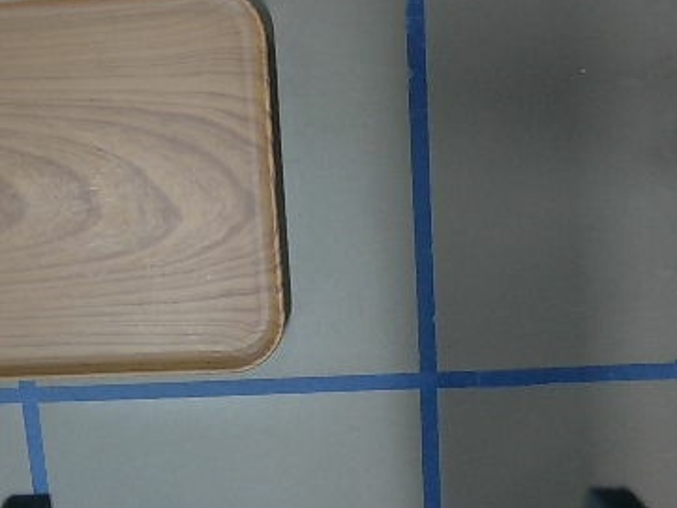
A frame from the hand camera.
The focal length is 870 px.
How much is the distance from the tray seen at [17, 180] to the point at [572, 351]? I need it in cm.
33.8 cm
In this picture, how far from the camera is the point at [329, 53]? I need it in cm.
47.8 cm
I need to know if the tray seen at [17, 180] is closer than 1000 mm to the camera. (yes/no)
Yes
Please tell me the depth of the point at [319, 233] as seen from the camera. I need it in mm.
504 mm
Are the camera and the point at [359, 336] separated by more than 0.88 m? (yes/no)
No
